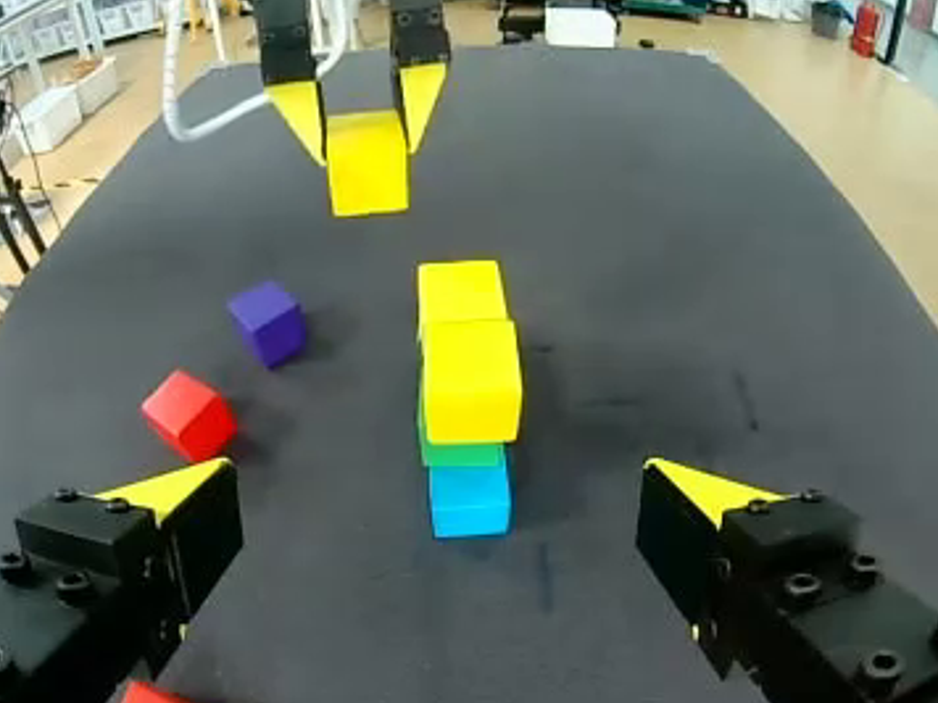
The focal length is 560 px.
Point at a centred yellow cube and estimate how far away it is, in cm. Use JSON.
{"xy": [475, 385], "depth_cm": 16.7}
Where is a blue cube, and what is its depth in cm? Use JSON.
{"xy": [470, 496], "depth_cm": 20.0}
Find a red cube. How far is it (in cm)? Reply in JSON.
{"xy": [188, 412], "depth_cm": 22.8}
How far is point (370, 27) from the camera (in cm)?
329.5
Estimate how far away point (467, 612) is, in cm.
18.8
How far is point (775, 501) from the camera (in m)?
0.071
